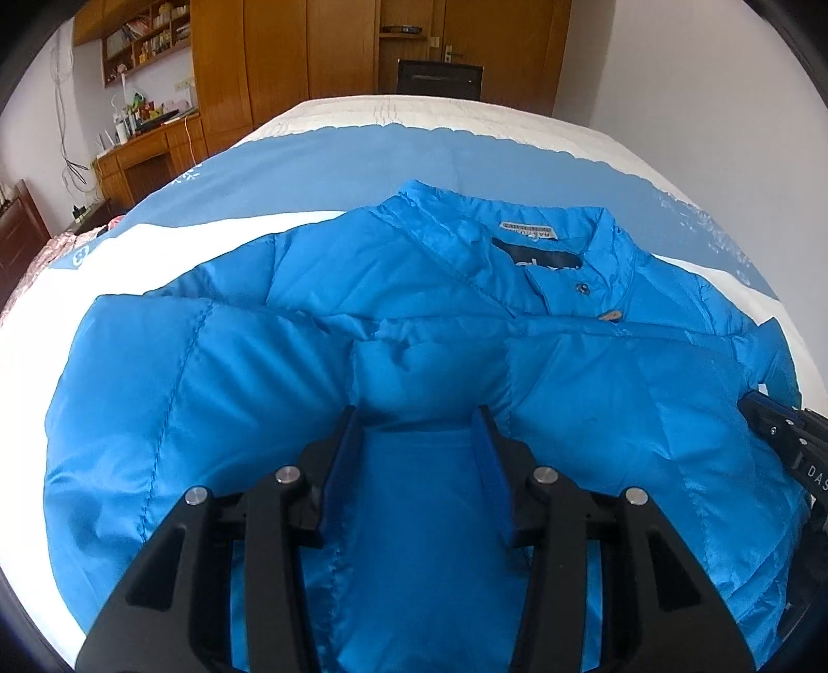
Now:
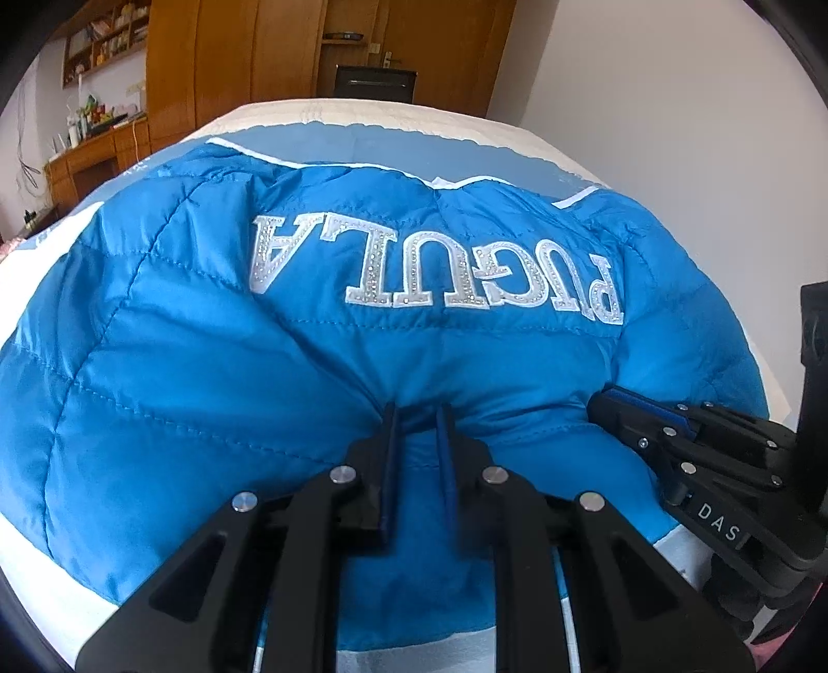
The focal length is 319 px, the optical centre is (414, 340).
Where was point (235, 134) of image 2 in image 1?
[302, 136]
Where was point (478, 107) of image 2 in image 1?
[545, 103]
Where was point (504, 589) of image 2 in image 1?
on the gripper
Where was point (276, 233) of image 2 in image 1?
moved
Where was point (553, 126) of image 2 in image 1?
[625, 127]
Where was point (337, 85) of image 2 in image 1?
[400, 79]
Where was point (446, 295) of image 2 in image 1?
moved
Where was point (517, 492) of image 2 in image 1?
on the gripper
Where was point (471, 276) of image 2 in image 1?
moved
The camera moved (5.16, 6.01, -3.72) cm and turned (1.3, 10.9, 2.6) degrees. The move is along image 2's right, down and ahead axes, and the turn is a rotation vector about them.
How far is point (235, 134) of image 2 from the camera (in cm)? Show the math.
In image 1: (302, 136)
Lens distortion: too large to triangulate
Depth by eye ~ 39.6 cm
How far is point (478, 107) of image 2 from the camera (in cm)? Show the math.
In image 1: (545, 103)
Lens distortion: too large to triangulate
Depth by eye ~ 214.9 cm
